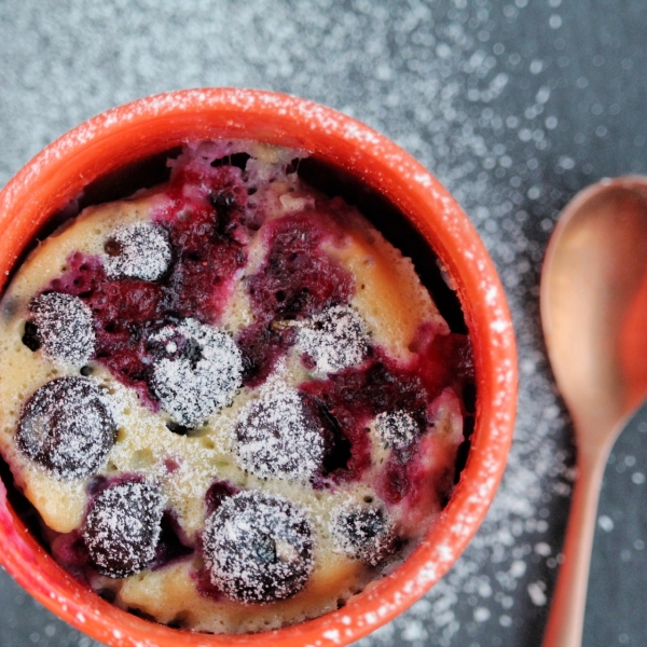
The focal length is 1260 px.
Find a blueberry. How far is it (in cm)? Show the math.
Position in the image: (193, 370)
Edges: (189, 318), (196, 424)
Apparent span = sqrt((196 - 189)^2 + (424 - 318)^2) = 106 px
Actual span ≈ 1.5 cm
Depth = focal length * actual span / apparent span = 1260 * 1.5 / 106 = 17.8 cm
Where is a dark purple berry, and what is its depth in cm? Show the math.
Position in the image: (258, 548)
Edges: (221, 504), (297, 592)
Apparent span = sqrt((297 - 221)^2 + (592 - 504)^2) = 116 px
Actual span ≈ 1.6 cm
Depth = focal length * actual span / apparent span = 1260 * 1.6 / 116 = 17.4 cm
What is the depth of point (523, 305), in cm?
21.9
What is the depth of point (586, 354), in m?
0.215
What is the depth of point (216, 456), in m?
0.182
